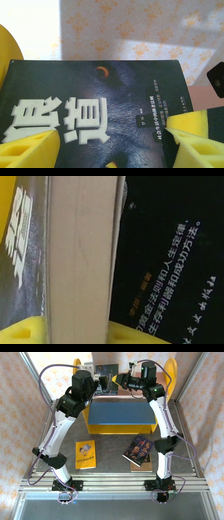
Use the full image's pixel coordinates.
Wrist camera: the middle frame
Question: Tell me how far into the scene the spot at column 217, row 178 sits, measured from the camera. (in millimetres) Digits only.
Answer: 97

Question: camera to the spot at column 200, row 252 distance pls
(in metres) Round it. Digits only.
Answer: 0.09

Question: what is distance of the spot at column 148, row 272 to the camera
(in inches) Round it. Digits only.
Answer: 4

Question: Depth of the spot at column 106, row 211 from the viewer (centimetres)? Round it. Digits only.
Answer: 6

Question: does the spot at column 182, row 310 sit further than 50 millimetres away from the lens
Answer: yes

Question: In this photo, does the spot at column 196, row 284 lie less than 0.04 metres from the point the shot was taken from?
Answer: no

